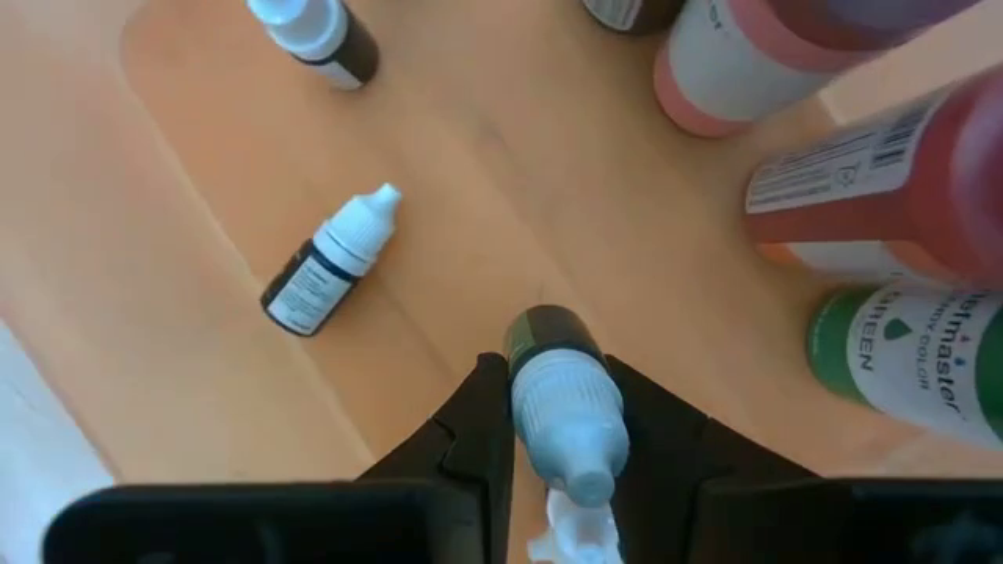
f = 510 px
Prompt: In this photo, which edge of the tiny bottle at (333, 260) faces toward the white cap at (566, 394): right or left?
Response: right

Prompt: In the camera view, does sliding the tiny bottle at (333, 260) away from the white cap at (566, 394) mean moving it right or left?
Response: left

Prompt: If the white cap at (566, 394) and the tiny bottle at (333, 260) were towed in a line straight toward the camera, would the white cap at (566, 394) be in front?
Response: yes

